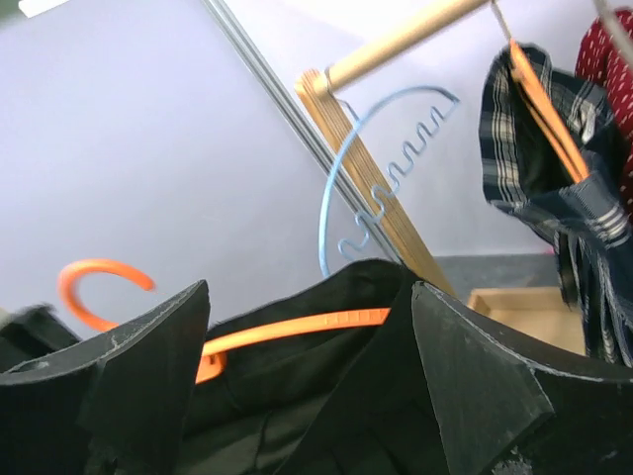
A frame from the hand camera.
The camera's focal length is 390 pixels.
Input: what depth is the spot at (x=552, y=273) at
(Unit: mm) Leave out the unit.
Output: 760
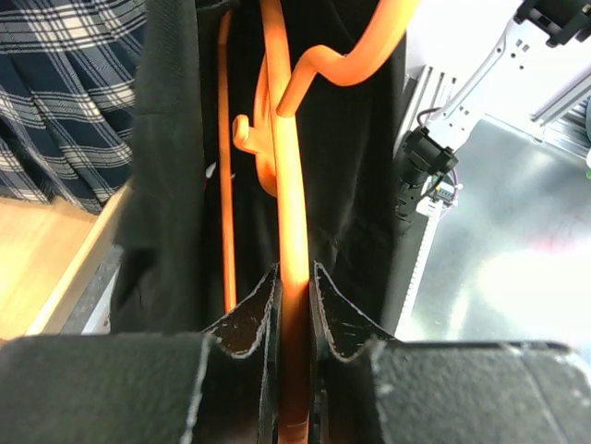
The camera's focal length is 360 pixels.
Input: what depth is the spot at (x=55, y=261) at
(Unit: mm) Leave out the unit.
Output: 532
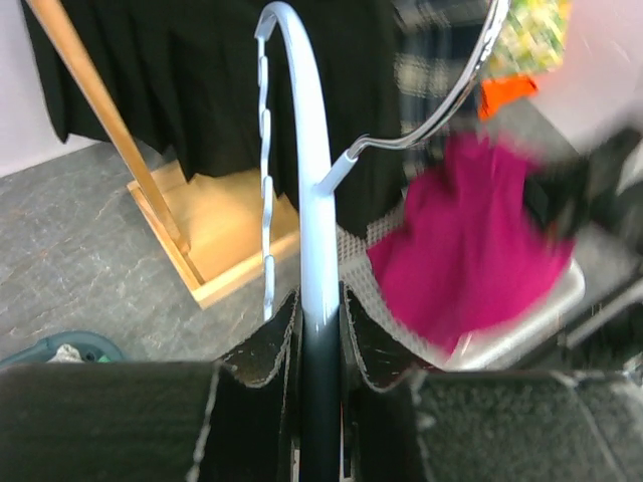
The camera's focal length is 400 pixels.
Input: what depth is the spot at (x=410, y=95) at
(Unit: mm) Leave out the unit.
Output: 438
